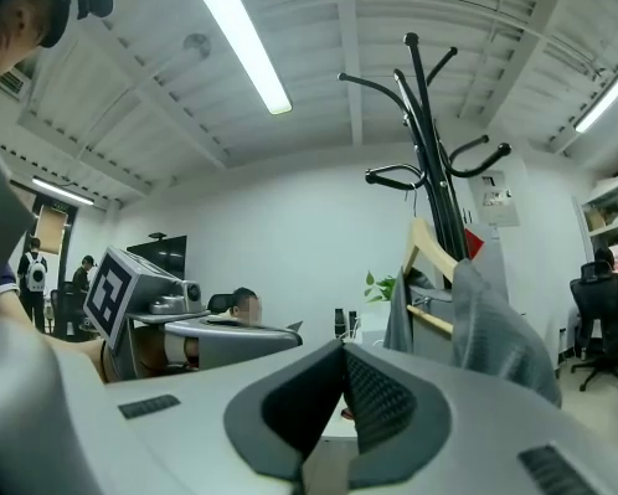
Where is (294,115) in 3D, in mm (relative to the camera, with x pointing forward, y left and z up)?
(1748, 187, 1360)

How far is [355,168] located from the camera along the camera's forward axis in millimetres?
1809

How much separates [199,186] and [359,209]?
86.27 inches

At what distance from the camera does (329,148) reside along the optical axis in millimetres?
1961

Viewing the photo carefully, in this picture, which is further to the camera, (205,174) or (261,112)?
(205,174)

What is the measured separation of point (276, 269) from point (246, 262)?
0.360 metres

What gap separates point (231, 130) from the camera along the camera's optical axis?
6.337ft

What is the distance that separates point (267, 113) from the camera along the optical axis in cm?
172.2

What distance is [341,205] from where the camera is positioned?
5.773 feet

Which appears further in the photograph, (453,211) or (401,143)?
(401,143)

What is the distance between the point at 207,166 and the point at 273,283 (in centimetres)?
198.5

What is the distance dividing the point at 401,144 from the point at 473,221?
111.6 centimetres

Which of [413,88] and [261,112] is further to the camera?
[261,112]

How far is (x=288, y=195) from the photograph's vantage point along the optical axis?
196.4 centimetres

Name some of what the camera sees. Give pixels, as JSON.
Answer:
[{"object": "garment", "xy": [499, 320]}]

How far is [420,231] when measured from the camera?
0.266 metres

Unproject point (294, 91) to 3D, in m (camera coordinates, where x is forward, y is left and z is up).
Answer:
(1.462, 0.180, 1.430)

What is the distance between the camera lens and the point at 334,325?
155.1 cm
